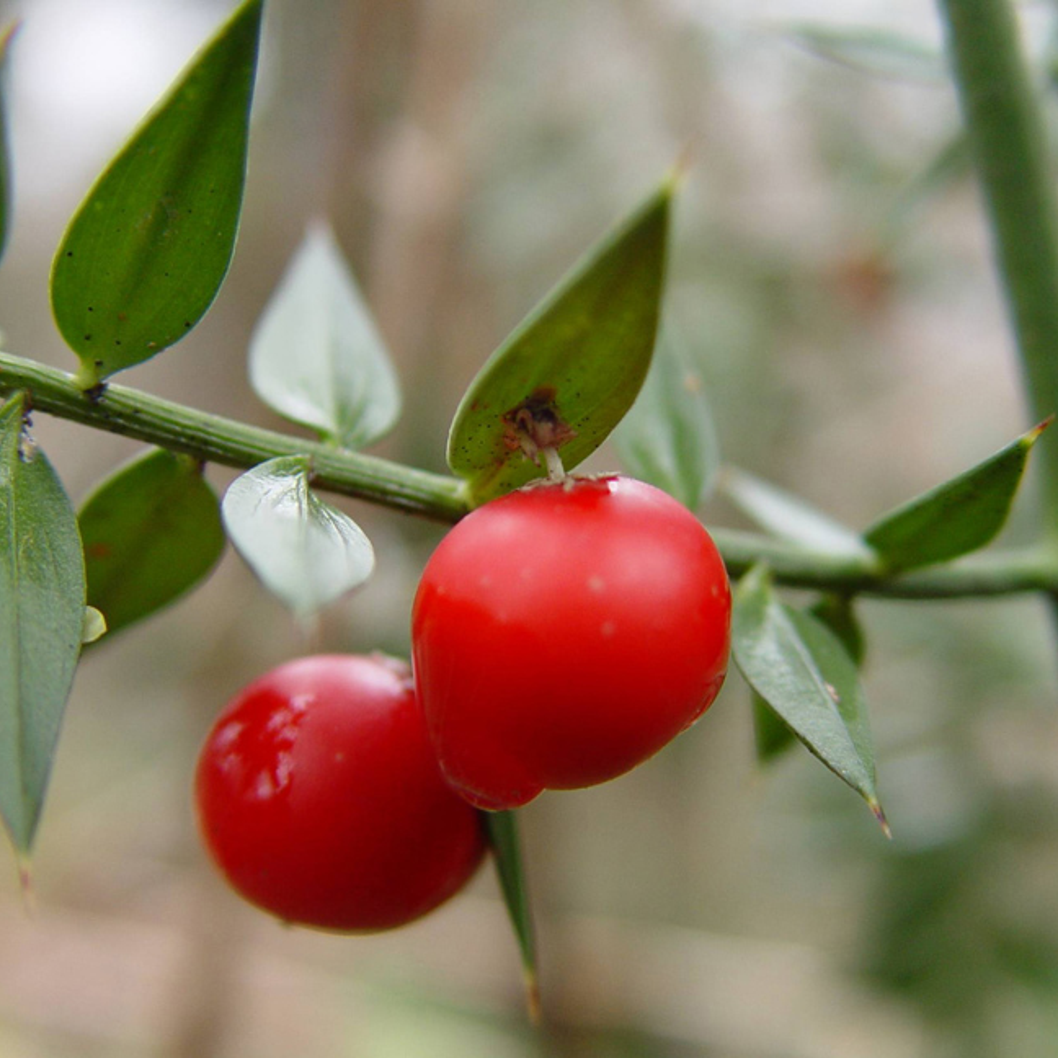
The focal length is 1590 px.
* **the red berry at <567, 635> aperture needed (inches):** 0.5
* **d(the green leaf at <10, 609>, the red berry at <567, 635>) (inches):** 0.8
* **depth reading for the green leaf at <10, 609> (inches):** 2.4
